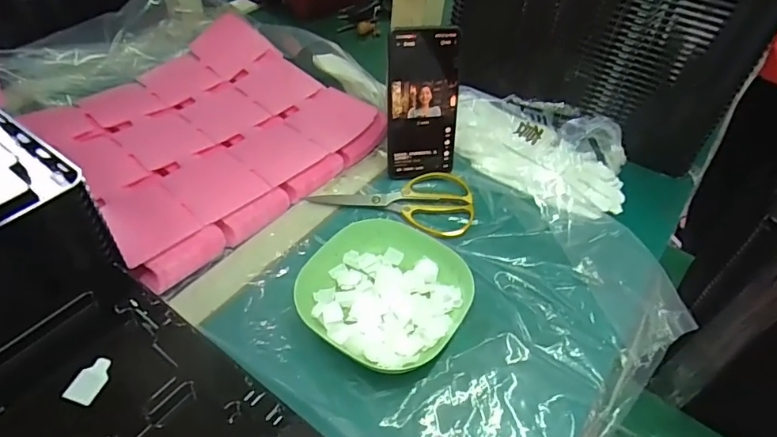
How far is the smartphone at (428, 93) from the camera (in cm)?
53.2
